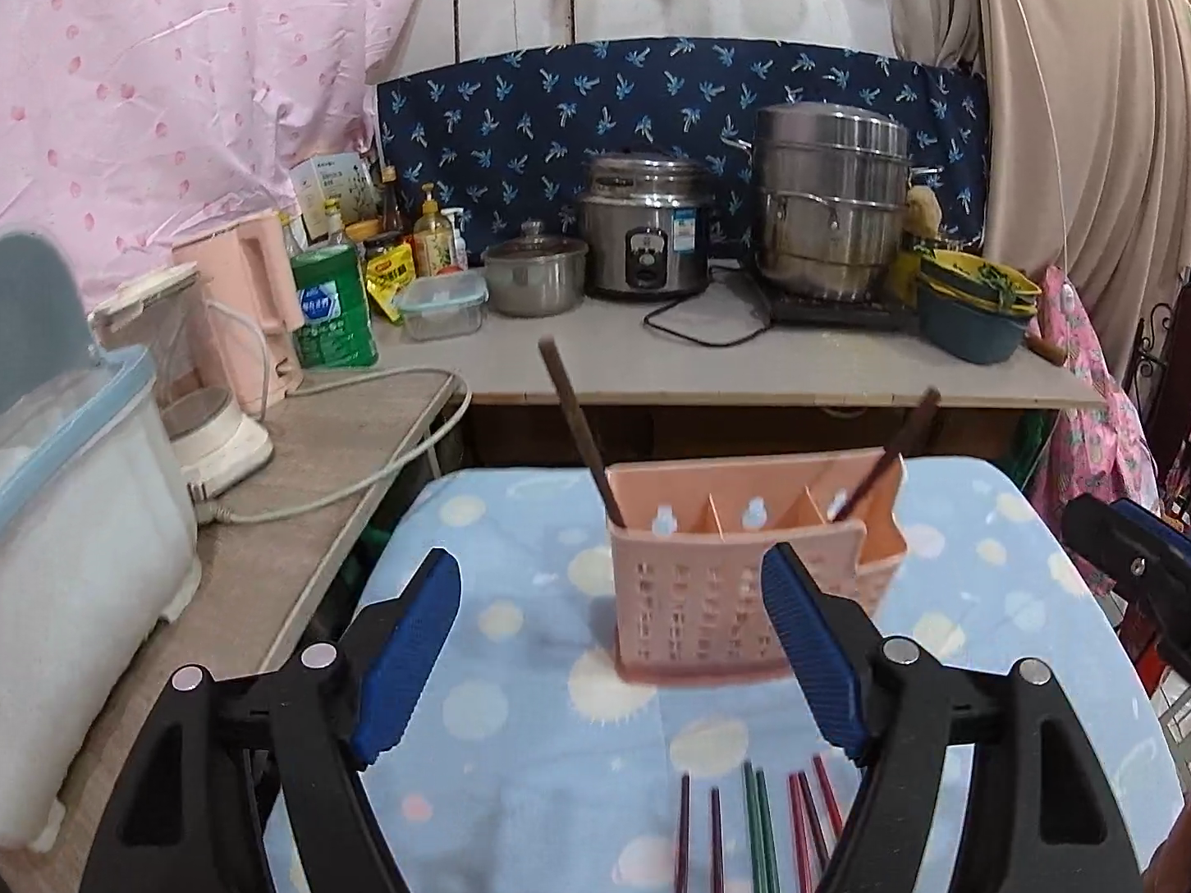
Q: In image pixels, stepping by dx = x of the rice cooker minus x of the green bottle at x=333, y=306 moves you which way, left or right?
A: right
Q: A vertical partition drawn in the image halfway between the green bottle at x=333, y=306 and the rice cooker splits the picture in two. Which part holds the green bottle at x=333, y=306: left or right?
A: left
